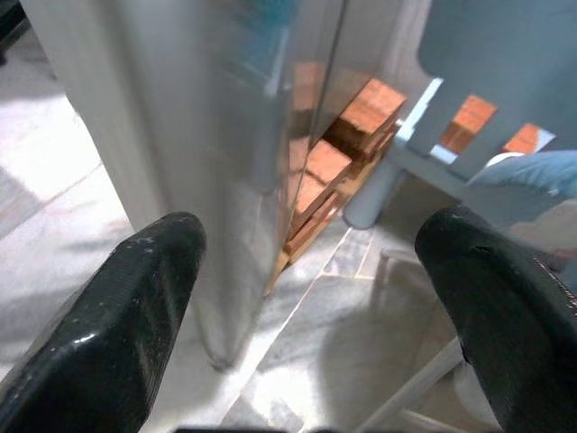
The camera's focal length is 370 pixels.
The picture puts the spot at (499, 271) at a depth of 0.068 m.
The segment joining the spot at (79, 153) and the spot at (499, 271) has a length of 1.031 m.
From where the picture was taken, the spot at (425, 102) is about 0.638 m away.
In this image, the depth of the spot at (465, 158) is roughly 0.652 m.
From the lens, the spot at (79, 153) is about 0.912 m away.
